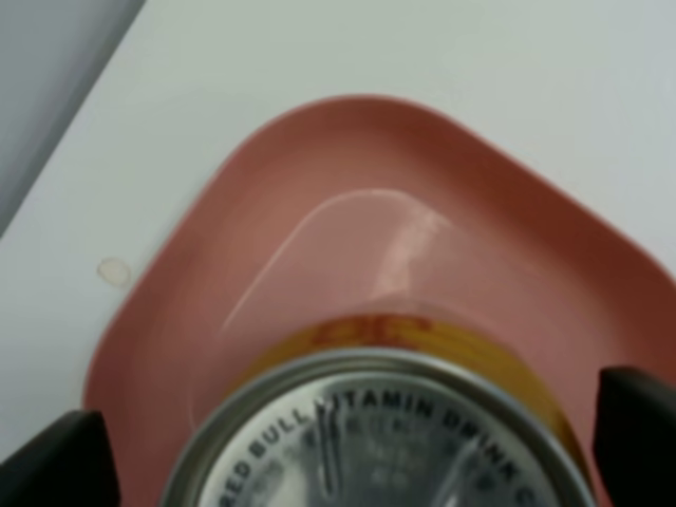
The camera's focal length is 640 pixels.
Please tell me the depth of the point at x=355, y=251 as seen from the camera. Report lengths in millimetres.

approx. 193 millimetres

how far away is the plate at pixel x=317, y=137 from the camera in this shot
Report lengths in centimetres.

approx. 19.3 centimetres

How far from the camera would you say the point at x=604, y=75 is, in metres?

approx. 0.181 metres

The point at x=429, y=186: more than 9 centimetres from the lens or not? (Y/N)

Y

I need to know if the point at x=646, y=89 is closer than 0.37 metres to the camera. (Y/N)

Y

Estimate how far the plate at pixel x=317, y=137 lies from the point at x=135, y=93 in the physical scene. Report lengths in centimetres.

approx. 6.6 centimetres

